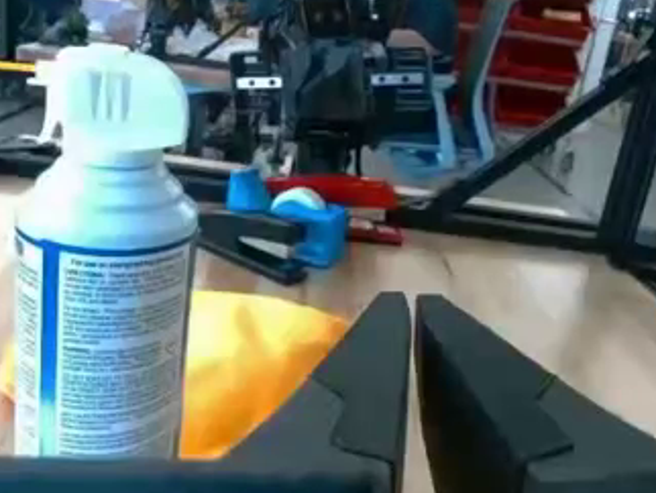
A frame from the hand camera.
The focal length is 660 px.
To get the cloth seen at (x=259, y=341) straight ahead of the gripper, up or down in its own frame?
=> down
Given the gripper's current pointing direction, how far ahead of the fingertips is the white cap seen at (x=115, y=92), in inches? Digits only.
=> 5.5
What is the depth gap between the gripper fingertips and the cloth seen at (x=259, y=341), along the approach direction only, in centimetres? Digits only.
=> 27.4
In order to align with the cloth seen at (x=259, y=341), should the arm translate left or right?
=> left
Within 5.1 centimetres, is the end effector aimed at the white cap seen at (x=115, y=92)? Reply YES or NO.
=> NO
